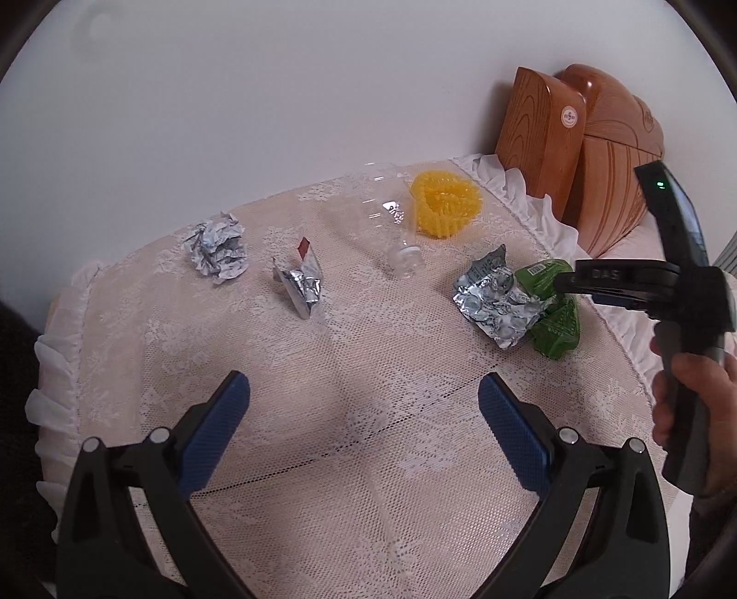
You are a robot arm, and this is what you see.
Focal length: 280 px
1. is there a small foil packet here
Yes
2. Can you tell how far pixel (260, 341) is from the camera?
Approximately 0.217m
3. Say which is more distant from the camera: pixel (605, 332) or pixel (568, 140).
Pixel (568, 140)
